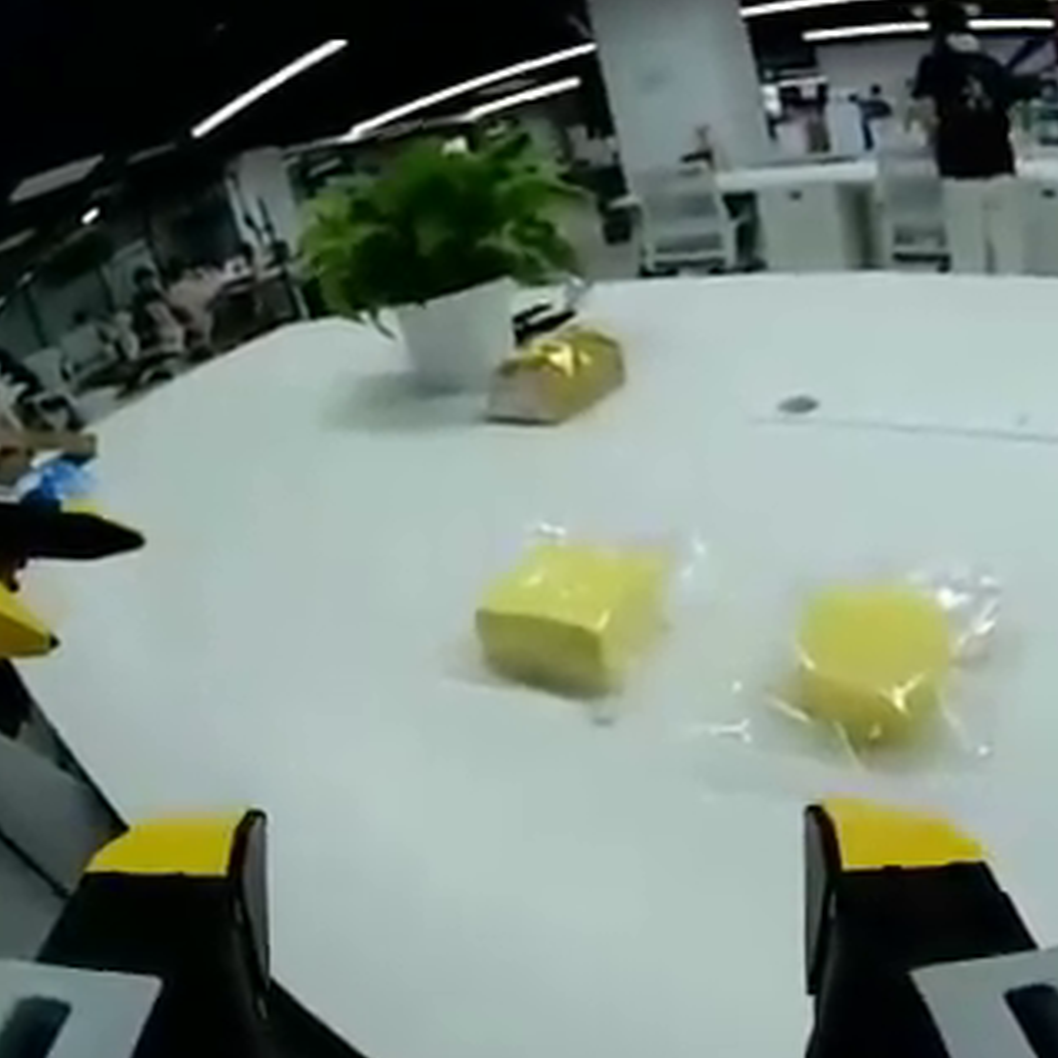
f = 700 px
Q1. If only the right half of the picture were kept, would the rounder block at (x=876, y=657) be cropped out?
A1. no

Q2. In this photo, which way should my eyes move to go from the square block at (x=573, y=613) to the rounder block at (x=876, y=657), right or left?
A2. right

